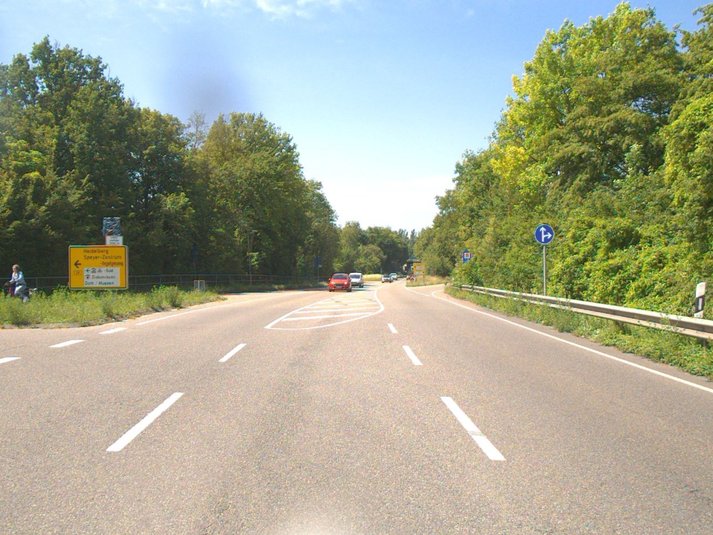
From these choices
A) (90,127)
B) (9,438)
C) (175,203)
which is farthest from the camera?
(175,203)

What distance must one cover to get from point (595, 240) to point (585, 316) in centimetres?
691

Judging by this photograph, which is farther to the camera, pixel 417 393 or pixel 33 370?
pixel 33 370

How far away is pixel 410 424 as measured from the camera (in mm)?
7271

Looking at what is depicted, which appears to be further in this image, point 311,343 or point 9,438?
point 311,343

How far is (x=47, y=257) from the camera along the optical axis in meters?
41.7

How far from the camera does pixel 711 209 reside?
18.1 m

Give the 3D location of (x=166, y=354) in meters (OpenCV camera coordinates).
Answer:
(-3.27, 1.42, 12.90)

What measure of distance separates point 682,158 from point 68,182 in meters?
39.5

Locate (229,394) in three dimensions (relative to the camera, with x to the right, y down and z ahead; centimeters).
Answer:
(-149, 142, 884)

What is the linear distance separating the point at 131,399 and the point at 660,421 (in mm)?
5637

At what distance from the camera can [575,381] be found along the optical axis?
10251 mm

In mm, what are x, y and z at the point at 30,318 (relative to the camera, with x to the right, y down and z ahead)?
(-8338, 1235, 19141)

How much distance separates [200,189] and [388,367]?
1955 inches

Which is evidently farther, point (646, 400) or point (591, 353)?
point (591, 353)

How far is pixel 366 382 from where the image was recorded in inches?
390

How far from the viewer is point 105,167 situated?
52077mm

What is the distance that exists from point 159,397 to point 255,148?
62380 mm

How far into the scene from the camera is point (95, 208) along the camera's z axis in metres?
45.9

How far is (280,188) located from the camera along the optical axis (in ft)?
215

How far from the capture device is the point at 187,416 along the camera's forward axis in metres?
7.62

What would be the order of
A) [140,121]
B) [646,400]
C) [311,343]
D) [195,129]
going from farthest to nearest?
[195,129]
[140,121]
[311,343]
[646,400]

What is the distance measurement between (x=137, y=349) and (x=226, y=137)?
188ft
